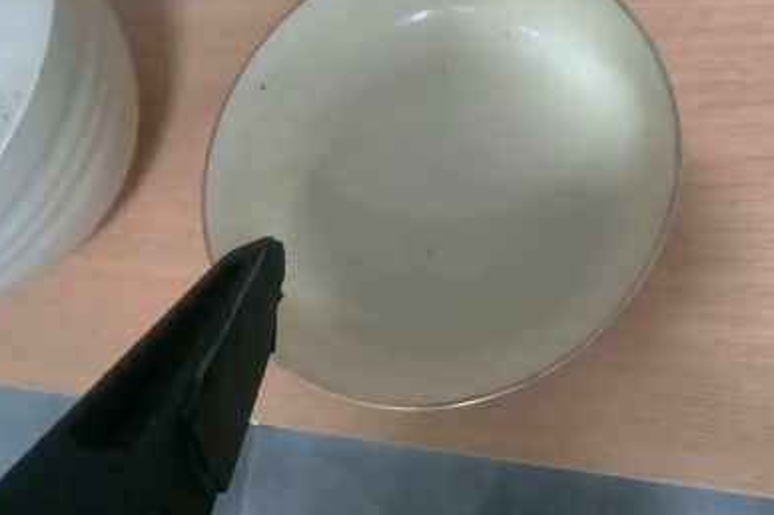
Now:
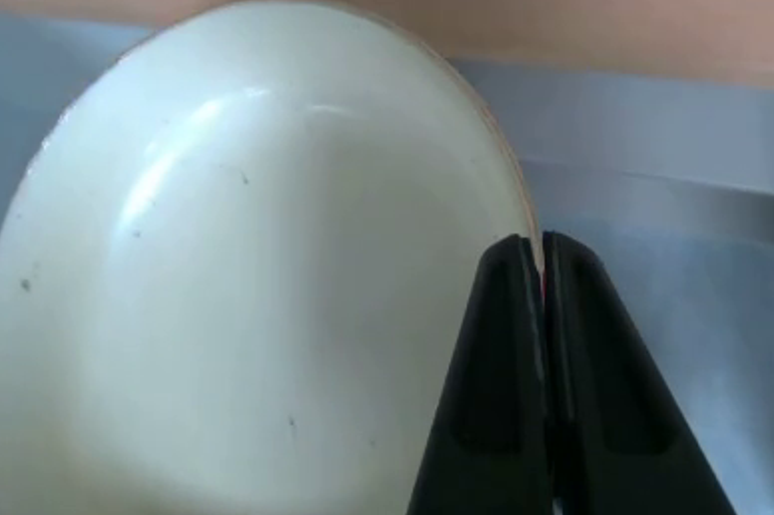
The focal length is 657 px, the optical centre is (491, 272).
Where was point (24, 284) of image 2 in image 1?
moved
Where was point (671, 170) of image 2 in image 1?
hidden
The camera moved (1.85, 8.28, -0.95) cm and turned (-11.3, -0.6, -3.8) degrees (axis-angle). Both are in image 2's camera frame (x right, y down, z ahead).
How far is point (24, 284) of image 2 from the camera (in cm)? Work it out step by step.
Same point in image 1: it moved, so can't triangulate
Depth ~ 16.6 cm
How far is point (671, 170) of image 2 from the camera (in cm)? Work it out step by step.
Same point in image 1: hidden, so can't triangulate
Depth ~ 54.7 cm
